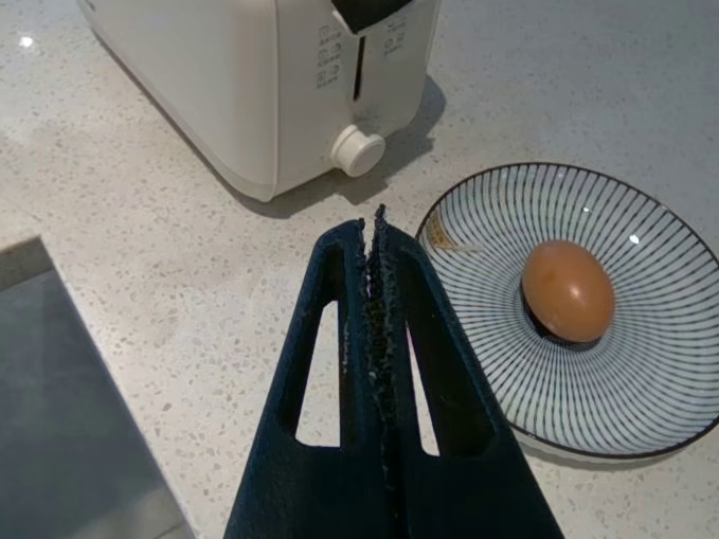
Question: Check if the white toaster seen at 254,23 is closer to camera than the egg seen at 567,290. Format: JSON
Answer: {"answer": true}

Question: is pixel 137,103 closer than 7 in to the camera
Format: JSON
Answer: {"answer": false}

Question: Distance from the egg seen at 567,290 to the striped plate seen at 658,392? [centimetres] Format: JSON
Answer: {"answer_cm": 7.5}

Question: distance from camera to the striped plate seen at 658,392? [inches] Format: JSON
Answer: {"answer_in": 14.9}

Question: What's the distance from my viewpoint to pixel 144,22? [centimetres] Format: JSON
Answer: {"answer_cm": 37.2}

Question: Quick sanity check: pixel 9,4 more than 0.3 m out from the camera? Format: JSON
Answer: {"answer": true}

